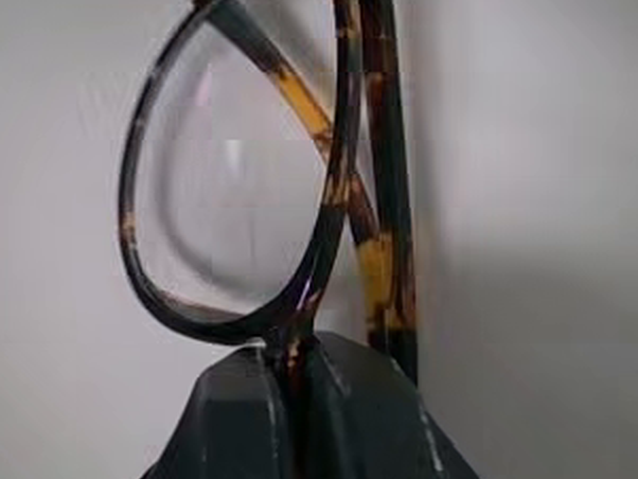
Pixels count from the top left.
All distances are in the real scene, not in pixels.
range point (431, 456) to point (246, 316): 4 centimetres
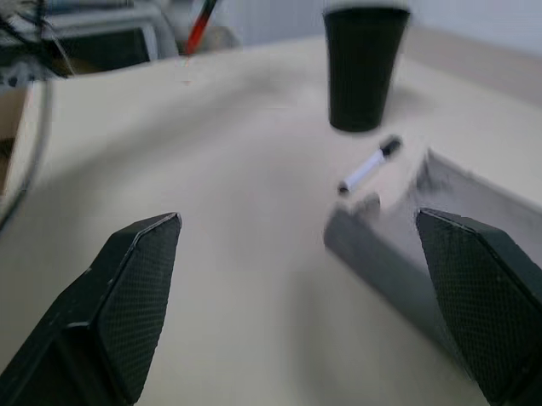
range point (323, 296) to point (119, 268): 16 centimetres
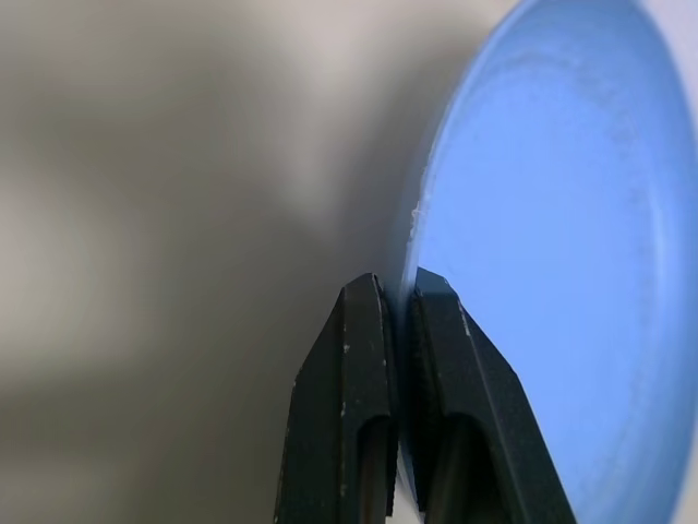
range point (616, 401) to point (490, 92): 14 centimetres
